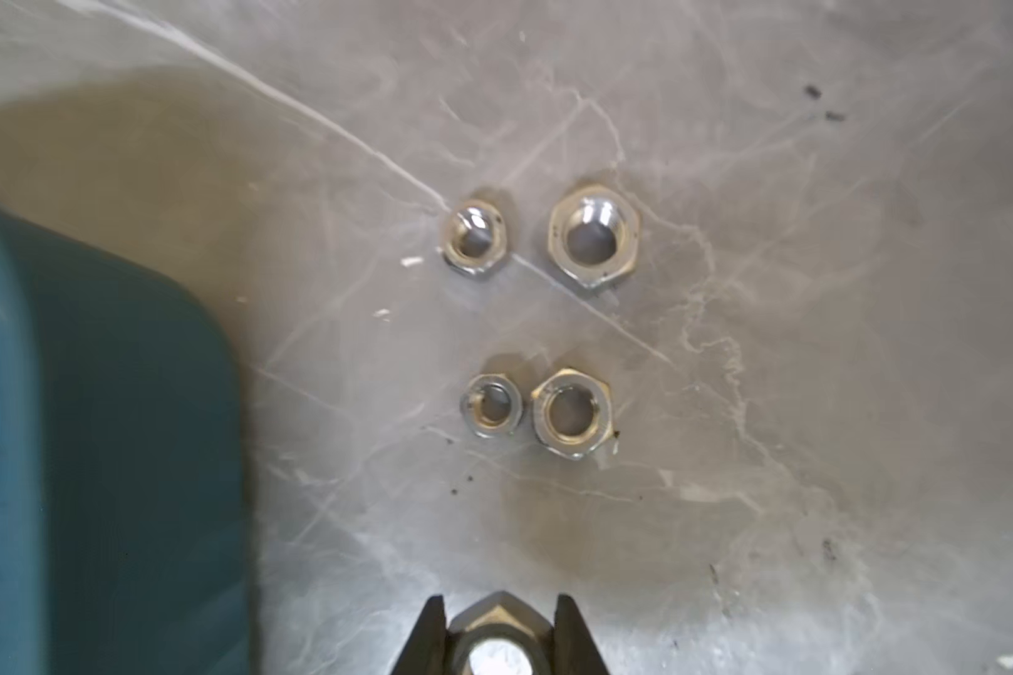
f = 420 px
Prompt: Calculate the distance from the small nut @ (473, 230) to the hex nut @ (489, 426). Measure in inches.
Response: 2.1 in

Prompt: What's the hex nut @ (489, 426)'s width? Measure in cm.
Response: 1.8 cm

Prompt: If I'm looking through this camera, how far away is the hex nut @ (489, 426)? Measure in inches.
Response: 4.7 in

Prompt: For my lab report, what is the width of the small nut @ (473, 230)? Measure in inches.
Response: 0.8 in

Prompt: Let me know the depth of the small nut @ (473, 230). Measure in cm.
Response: 12.4 cm

